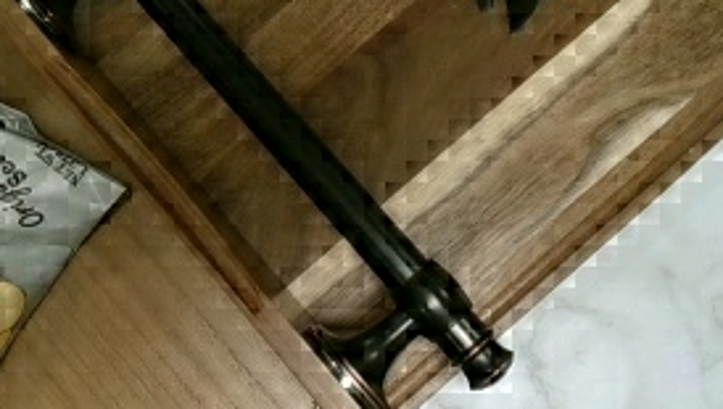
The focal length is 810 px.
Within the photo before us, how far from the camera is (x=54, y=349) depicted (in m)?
0.41

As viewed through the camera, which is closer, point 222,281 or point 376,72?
point 222,281

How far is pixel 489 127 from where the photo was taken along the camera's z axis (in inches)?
17.14

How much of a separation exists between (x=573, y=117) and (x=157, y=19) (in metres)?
0.22

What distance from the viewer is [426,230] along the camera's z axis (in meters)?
0.43

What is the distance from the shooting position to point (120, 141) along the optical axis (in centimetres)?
34.7

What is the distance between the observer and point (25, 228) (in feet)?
1.25

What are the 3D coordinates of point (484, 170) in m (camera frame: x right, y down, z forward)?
(0.065, -0.018, 0.434)

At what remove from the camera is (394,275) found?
360 mm

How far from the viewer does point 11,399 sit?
40.6 cm

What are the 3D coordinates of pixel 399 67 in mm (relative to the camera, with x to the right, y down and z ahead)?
(21, -75, 439)

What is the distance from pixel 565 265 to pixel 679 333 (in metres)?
0.07

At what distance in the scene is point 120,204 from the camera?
1.352ft

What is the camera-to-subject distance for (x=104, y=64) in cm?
43.5

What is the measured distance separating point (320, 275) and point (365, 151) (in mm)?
70

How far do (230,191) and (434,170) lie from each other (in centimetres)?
10.9

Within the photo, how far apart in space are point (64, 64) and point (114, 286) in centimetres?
12.2

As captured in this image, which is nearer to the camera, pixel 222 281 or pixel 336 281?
pixel 222 281

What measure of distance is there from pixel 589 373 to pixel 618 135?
126 mm

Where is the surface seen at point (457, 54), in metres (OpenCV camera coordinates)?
(0.052, -0.082, 0.439)
